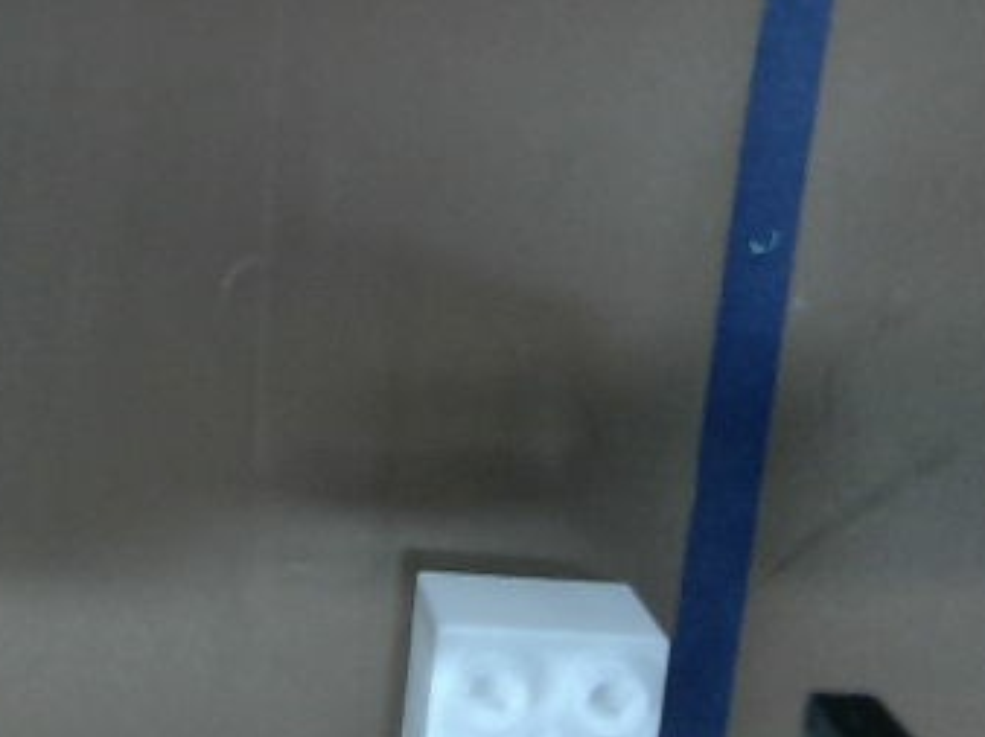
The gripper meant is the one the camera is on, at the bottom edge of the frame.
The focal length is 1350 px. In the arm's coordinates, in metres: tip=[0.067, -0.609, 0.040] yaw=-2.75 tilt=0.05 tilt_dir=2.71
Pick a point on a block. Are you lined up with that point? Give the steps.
Block: pixel (537, 712)
Spot straight below the gripper: (366, 584)
Gap right in the image ≈ 0.021 m
Gap up in the image ≈ -0.010 m
Image right, in the arm's axes = (cos(yaw), sin(yaw)) = (cos(-2.75), sin(-2.75)) = (-0.924, -0.382)
Image up, in the arm's axes = (-sin(yaw), cos(yaw)) = (0.382, -0.924)
Move = gap right × image right + gap up × image up = 0.021 × (-0.924, -0.382) + (-0.010) × (0.382, -0.924) = (-0.023, 0.001) m
Goal = tip + move = (0.067, -0.609) + (-0.023, 0.001) = (0.044, -0.608) m
Distance to move = √((-0.023)² + 0.001²) = 0.023 m
Lined up (within 0.02 m)? 0.023 ≥ 0.02, so no
